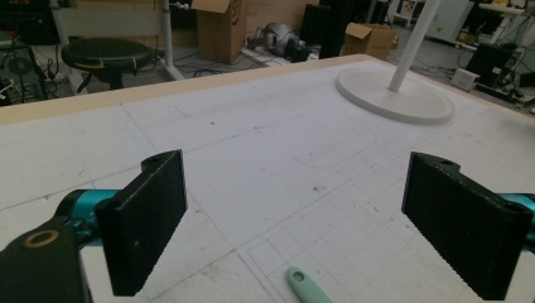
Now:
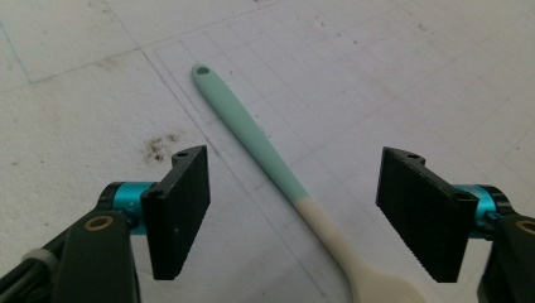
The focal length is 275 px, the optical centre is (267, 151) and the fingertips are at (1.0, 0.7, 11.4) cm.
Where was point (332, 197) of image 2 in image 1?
out of view
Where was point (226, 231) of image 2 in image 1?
out of view
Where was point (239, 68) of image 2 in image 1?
[323, 266]
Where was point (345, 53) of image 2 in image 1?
[404, 240]
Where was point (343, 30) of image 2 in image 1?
[394, 214]
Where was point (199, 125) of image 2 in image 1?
out of view
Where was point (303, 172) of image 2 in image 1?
out of view
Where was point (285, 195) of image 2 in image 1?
out of view
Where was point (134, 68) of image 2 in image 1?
[234, 274]
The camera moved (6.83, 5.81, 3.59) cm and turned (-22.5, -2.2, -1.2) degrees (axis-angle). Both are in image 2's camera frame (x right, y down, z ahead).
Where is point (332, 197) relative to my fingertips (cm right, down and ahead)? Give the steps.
Same point in image 1: out of view, so can't triangulate
Estimated depth ≈ 14.5 cm
Right of the camera = (x - centre x) * depth / focal length = (332 - 267) * 14.5 / 275 = 3.4 cm
Down from the camera = (y - centre y) * depth / focal length = (197 - 151) * 14.5 / 275 = 2.4 cm
From the fingertips = (right, down, depth) - fingertips = (3.4, 2.4, 14.5) - (1.0, 0.7, 11.4) = (2.4, 1.7, 3.1) cm
Would closing now pinch that exact spot? no
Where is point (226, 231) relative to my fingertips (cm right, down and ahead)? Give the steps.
Same point in image 1: out of view, so can't triangulate
Estimated depth ≈ 12.9 cm
Right of the camera = (x - centre x) * depth / focal length = (226 - 267) * 12.9 / 275 = -1.9 cm
Down from the camera = (y - centre y) * depth / focal length = (231 - 151) * 12.9 / 275 = 3.8 cm
From the fingertips = (right, down, depth) - fingertips = (-1.9, 3.8, 12.9) - (1.0, 0.7, 11.4) = (-2.9, 3.1, 1.5) cm
Would closing now pinch that exact spot? no
